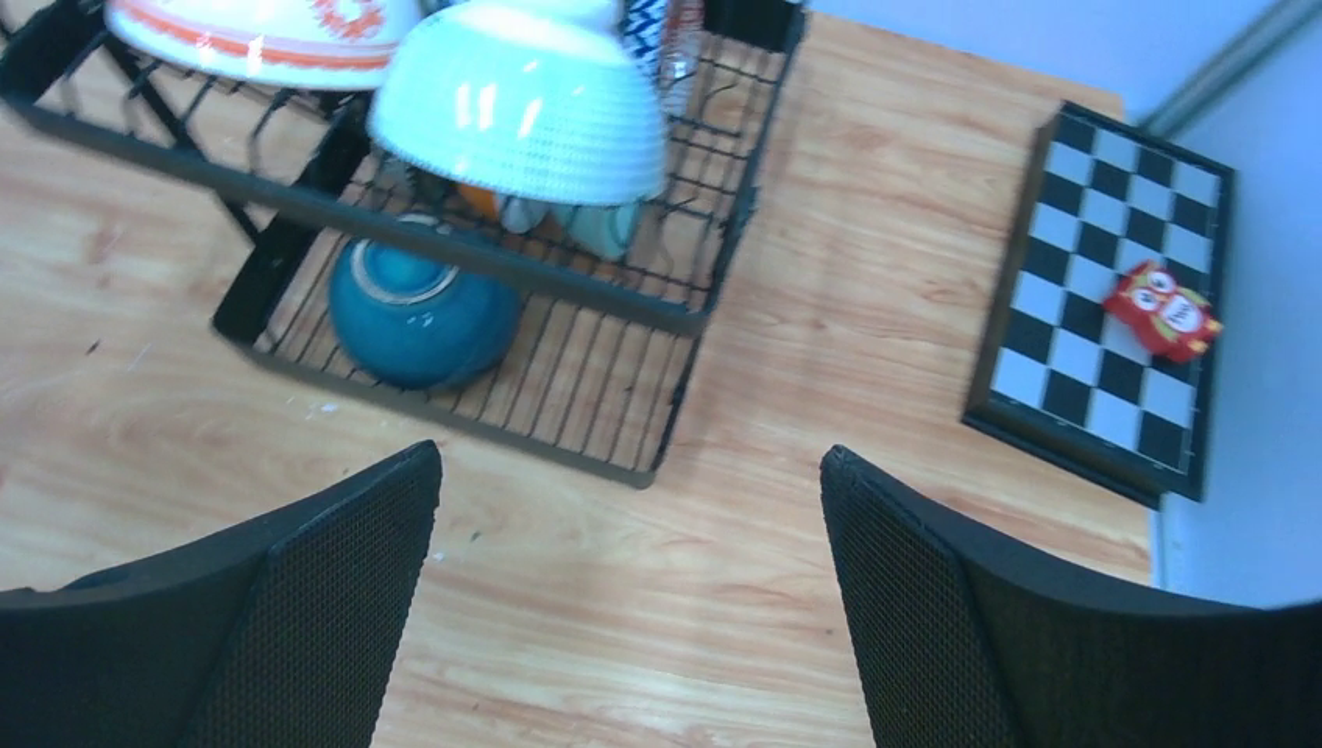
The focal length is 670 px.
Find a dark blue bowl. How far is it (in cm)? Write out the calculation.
Location: (424, 318)
Edge pixels: (329, 295), (506, 352)
Size in pixels = √((506 - 329)² + (352 - 295)²) = 186 px
True size ≈ 11.0 cm
Depth = focal length × true size / size in pixels = 670 × 11.0 / 186 = 39.6 cm
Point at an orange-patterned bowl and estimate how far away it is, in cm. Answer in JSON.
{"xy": [318, 45], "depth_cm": 23.5}
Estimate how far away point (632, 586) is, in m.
0.427
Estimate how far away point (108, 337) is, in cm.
44.8
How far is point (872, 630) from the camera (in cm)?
11.4
